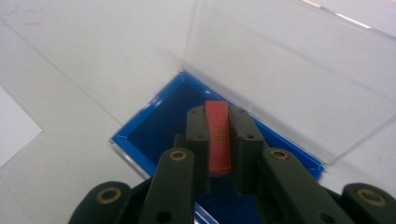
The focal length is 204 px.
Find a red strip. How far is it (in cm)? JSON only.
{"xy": [218, 140], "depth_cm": 9.4}
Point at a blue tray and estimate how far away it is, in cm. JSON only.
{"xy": [152, 128], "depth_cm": 15.8}
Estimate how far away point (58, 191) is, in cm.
15.4
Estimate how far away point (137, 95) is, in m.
0.189
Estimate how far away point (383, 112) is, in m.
0.175
